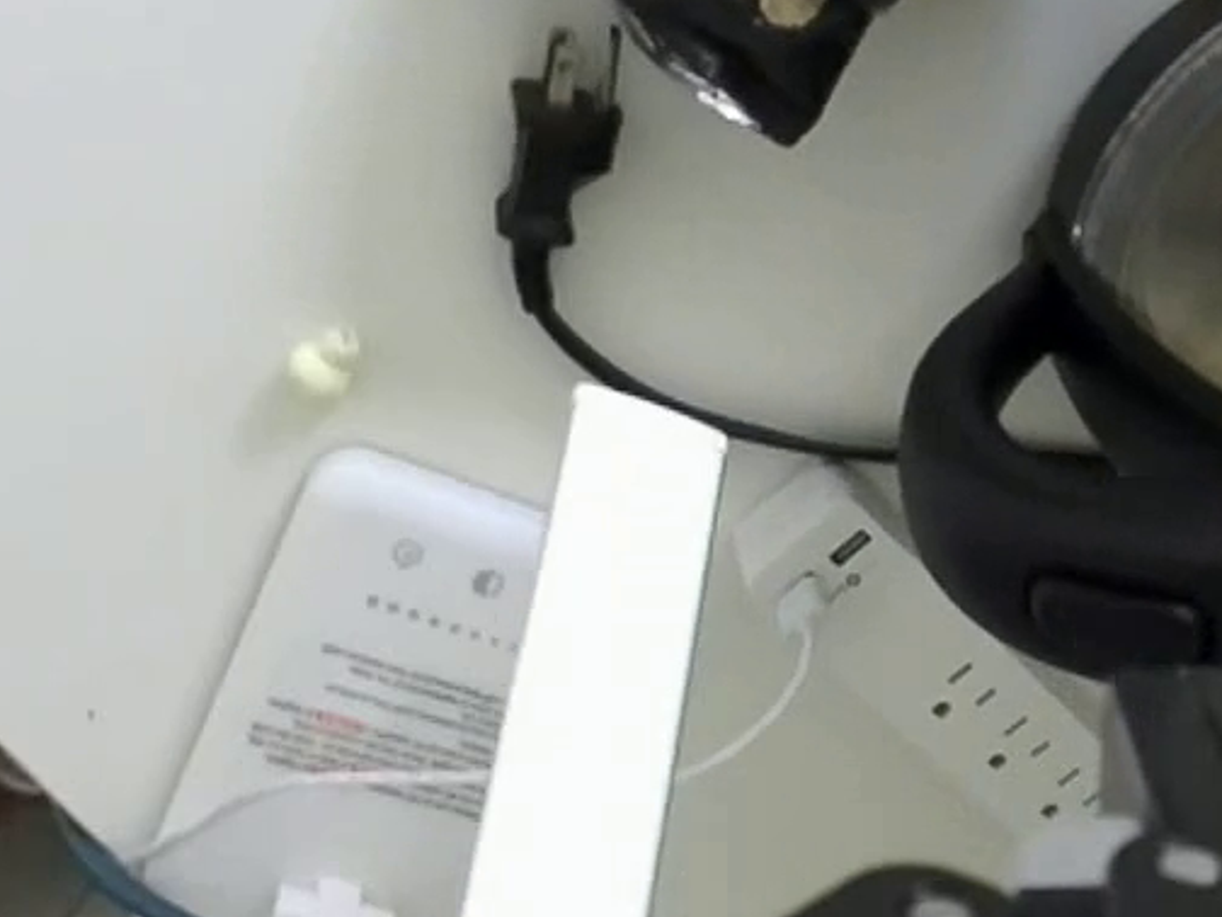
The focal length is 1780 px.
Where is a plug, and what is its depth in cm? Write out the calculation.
Location: (568, 95)
Edge pixels: (546, 249), (576, 35)
Size in pixels = sqrt((576 - 546)^2 + (249 - 35)^2) = 216 px
True size ≈ 5.3 cm
Depth = focal length * true size / size in pixels = 1780 * 5.3 / 216 = 43.7 cm
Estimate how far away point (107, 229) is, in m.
0.450
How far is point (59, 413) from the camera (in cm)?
47.2
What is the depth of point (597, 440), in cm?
35.9
